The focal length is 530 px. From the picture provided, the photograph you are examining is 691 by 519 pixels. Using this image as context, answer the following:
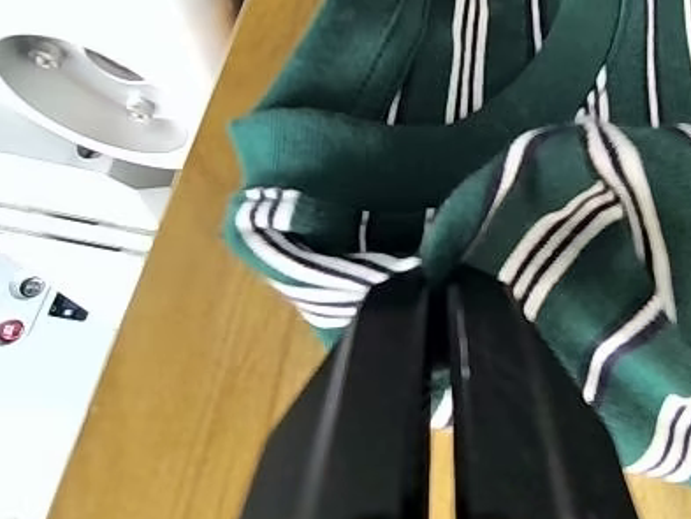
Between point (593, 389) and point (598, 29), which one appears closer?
point (593, 389)

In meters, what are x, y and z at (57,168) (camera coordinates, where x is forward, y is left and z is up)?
(0.200, 0.102, 0.033)

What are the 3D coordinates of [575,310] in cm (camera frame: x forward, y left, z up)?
(8.9, -4.0, -0.9)

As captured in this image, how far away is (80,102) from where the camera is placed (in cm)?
17.2

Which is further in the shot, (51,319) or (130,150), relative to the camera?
(51,319)

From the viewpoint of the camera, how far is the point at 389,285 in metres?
0.087

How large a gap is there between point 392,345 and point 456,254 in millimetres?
25

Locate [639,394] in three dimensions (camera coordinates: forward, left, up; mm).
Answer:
(88, -50, -23)

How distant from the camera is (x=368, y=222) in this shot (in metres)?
0.103

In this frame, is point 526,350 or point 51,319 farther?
point 51,319

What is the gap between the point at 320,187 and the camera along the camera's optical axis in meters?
0.103

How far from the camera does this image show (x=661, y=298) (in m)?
0.089

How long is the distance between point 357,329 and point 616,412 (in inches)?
1.95

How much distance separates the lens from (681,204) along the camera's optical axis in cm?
9.3

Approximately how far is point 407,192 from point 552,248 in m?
0.030

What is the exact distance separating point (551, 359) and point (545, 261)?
0.088 feet

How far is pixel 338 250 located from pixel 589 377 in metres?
0.050

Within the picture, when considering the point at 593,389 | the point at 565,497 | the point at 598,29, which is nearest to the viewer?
the point at 565,497

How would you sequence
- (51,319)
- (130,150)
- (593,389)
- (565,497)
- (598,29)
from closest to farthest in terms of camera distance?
(565,497) → (593,389) → (598,29) → (130,150) → (51,319)

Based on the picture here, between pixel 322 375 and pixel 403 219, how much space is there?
0.143 ft

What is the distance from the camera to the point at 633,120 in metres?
0.130

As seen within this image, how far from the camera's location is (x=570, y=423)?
6.1cm

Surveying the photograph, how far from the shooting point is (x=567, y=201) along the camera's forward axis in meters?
0.095
